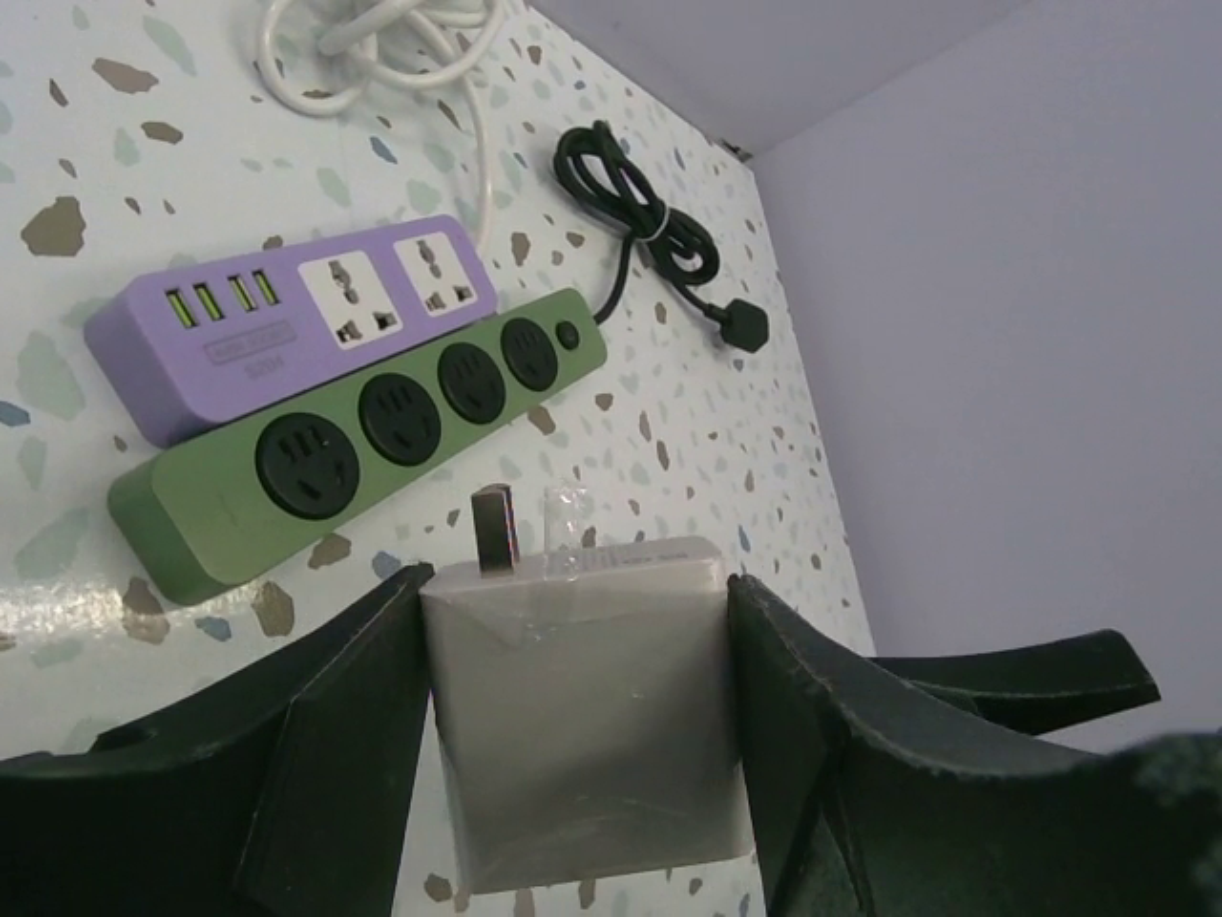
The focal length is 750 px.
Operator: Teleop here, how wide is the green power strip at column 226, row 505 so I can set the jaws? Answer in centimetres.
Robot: My estimate is 4.4 centimetres.
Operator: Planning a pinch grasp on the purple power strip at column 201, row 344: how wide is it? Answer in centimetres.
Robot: My estimate is 4.9 centimetres.
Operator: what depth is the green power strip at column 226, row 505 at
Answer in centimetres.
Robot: About 22.2 centimetres from the camera.
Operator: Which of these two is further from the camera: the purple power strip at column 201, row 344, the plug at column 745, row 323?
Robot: The plug is farther.
